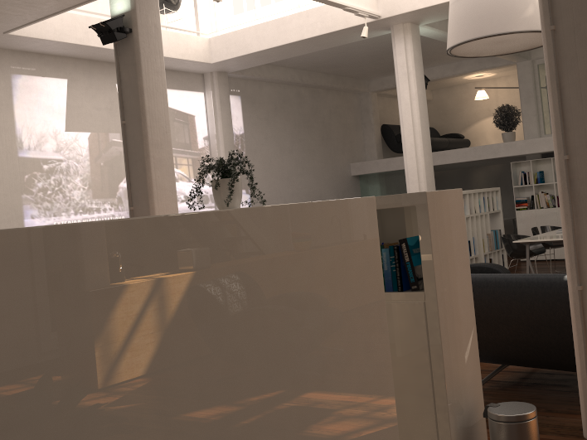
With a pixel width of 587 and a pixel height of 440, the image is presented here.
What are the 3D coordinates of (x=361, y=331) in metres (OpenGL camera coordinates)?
(0.36, -0.59, -3.94)

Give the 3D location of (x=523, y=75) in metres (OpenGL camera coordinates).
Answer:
(5.79, 3.63, -18.11)

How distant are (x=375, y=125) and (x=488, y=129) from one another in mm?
4286

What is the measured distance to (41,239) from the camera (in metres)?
2.47

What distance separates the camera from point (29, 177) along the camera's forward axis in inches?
497

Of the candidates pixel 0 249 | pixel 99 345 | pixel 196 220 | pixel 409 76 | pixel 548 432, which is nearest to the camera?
pixel 0 249

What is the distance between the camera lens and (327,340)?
369 centimetres

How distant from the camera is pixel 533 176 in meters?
17.7

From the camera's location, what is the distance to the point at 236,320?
3181 mm

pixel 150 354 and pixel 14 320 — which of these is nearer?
pixel 14 320

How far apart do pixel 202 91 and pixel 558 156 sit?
11658mm

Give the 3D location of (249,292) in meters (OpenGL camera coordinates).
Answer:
(-0.19, -0.32, -3.25)

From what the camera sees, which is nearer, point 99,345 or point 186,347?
point 99,345

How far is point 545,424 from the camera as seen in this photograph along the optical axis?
18.9ft

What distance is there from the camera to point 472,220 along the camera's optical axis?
567 inches

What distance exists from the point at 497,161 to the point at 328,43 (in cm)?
846

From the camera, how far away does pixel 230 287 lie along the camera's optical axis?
3.17 metres

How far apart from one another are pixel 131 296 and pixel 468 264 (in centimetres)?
293

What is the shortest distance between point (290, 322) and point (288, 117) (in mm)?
15193

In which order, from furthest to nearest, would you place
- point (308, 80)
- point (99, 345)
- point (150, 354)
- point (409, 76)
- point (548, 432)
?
1. point (308, 80)
2. point (409, 76)
3. point (548, 432)
4. point (150, 354)
5. point (99, 345)

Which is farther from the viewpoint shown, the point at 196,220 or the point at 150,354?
the point at 196,220

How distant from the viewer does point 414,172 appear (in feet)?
42.8

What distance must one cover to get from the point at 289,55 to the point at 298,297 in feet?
39.4
